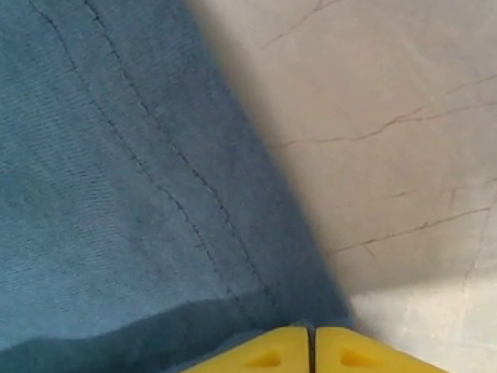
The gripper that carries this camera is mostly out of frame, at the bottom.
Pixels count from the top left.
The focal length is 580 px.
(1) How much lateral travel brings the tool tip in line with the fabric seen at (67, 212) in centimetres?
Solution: Probably 3.7cm to the left.
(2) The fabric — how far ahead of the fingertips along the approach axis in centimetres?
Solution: 0.6cm along the approach axis.
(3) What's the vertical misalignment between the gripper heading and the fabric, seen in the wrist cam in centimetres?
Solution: Approximately 2.4cm up.
